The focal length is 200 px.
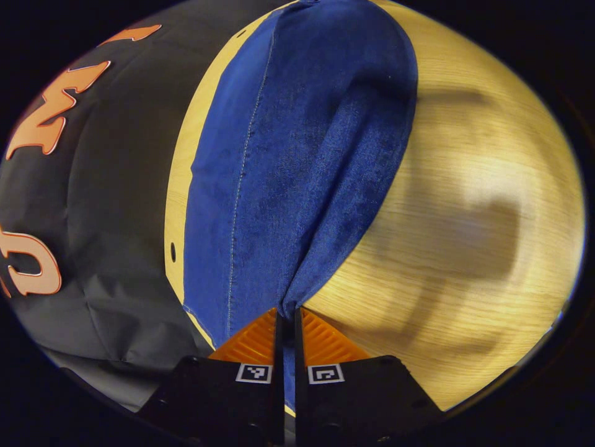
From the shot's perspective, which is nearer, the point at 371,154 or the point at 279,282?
the point at 371,154

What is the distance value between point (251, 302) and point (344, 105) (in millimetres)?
209

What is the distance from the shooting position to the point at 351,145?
108 millimetres

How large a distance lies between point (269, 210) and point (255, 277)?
74 millimetres

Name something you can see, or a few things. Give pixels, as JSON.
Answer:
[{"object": "light wooden table", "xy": [461, 205]}]

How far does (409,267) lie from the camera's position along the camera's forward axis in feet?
0.308

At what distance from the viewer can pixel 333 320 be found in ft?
0.406

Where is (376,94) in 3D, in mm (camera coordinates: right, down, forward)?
(52, -93, 93)

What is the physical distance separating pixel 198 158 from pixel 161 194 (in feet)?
1.004

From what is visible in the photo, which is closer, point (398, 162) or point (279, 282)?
point (398, 162)

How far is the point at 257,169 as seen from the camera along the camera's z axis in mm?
176

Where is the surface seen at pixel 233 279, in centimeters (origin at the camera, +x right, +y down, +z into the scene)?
(-7.2, 7.2, 20.8)

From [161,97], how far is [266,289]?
2.212 ft

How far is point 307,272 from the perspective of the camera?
133 millimetres

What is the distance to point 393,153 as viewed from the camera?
9.8cm

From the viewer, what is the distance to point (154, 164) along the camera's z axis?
447mm

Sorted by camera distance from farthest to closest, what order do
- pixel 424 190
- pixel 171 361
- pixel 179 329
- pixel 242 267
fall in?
1. pixel 179 329
2. pixel 171 361
3. pixel 242 267
4. pixel 424 190

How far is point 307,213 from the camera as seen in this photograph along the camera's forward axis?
0.129 metres
